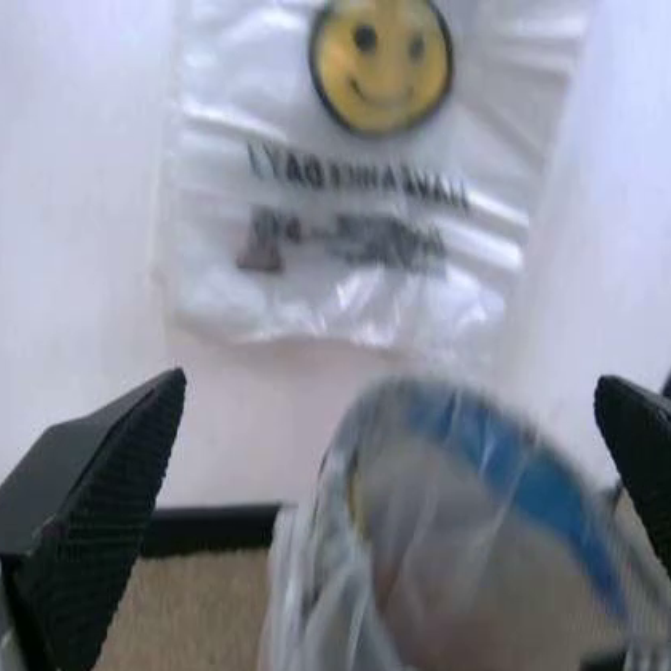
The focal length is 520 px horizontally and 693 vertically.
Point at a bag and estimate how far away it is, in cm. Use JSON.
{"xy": [358, 144], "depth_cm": 41.4}
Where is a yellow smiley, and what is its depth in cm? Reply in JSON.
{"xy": [379, 51], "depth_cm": 38.6}
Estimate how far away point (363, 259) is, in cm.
47.1
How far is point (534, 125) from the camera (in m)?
0.411
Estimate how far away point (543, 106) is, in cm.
40.1
